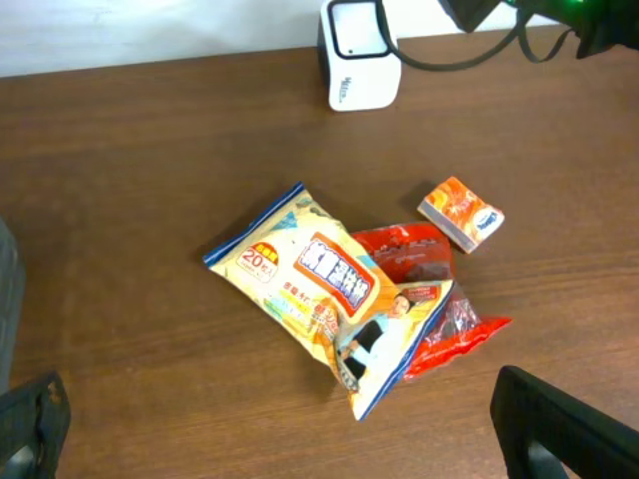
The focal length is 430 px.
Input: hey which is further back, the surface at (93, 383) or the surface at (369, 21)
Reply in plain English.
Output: Between the surface at (93, 383) and the surface at (369, 21), the one lying at greater depth is the surface at (369, 21).
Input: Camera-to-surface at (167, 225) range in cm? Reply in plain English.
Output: The image puts the surface at (167, 225) at a depth of 46.2 cm.
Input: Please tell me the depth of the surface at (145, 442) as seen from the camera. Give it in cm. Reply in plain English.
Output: From where the picture was taken, the surface at (145, 442) is about 35.4 cm away.
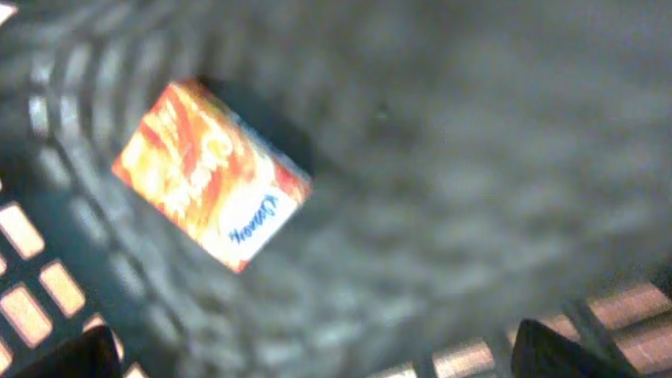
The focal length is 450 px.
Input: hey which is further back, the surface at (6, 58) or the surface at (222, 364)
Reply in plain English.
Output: Between the surface at (6, 58) and the surface at (222, 364), the one lying at greater depth is the surface at (222, 364).
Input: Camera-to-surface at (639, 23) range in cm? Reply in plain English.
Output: The image puts the surface at (639, 23) at a depth of 17.6 cm.
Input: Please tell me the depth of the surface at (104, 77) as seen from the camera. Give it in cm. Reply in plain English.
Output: From where the picture was taken, the surface at (104, 77) is about 20.7 cm away.
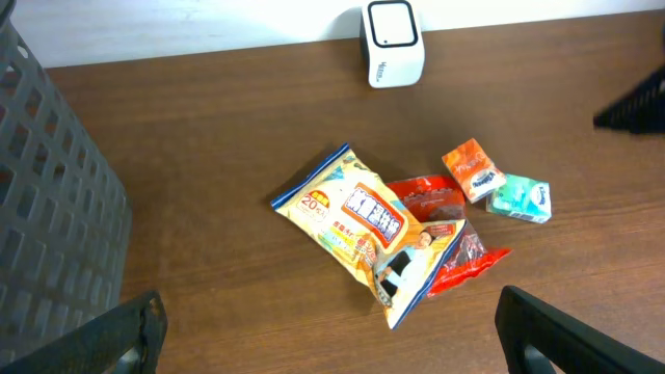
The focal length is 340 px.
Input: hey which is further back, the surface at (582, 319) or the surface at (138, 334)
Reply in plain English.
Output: Between the surface at (582, 319) and the surface at (138, 334), the one lying at greater depth is the surface at (582, 319).
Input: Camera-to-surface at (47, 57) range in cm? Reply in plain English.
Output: The image puts the surface at (47, 57) at a depth of 56.5 cm.
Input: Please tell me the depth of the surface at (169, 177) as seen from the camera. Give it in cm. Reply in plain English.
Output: From where the picture was taken, the surface at (169, 177) is about 47.2 cm away.
